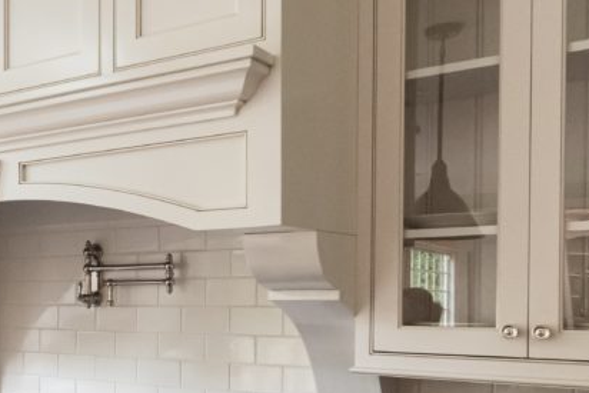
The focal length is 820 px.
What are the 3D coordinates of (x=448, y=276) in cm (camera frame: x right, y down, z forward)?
(32, 17, 180)

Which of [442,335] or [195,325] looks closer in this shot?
[442,335]

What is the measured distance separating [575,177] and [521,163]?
10 centimetres

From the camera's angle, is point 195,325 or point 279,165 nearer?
point 279,165

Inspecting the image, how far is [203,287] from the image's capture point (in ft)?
7.56

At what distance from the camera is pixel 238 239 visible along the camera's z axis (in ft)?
7.41

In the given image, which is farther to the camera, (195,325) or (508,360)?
(195,325)

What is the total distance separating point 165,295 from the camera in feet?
7.76

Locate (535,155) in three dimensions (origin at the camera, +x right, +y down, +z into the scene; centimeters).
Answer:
(46, -7, 173)

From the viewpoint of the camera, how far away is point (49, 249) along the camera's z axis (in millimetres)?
2634

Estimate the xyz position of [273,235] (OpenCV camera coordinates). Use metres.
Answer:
(-0.05, 0.08, 1.76)

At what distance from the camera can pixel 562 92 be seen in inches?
67.9

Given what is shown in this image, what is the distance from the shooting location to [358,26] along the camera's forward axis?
1935mm

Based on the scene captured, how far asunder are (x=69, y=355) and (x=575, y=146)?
1610mm

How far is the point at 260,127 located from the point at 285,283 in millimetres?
354

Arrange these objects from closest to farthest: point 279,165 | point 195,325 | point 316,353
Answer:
point 279,165 → point 316,353 → point 195,325

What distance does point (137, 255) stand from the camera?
2426mm

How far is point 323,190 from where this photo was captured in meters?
1.78

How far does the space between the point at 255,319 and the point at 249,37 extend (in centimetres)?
83

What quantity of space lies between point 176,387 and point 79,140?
81cm

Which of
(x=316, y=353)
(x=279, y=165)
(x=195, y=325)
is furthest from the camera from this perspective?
(x=195, y=325)

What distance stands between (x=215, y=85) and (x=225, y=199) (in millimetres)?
231

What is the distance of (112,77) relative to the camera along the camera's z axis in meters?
1.83
